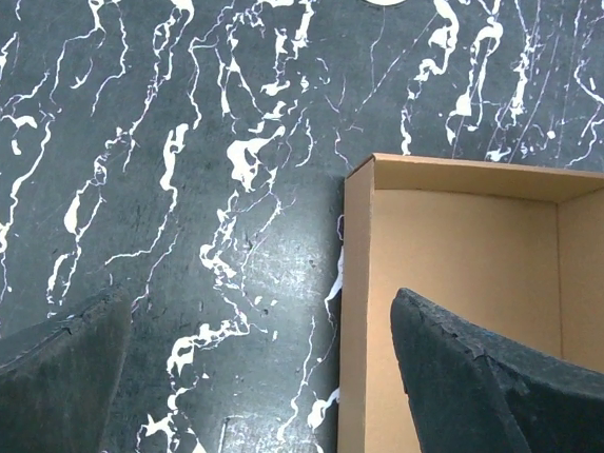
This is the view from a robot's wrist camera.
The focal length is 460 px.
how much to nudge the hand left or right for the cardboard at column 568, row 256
right: 24.0 cm
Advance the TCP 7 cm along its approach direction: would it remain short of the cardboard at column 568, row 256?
yep
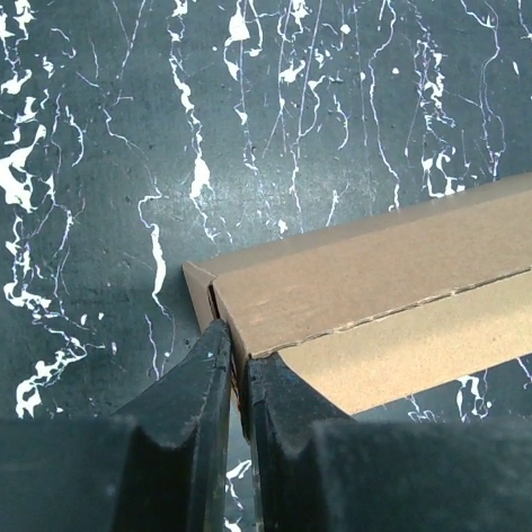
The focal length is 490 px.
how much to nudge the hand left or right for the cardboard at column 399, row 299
right: 5.4 cm
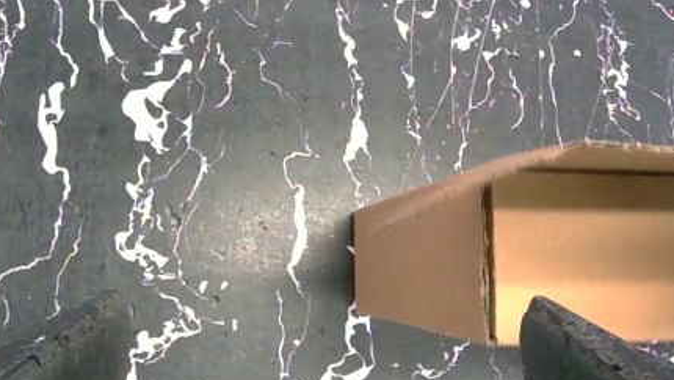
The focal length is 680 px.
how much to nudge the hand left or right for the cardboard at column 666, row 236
right: 12.2 cm
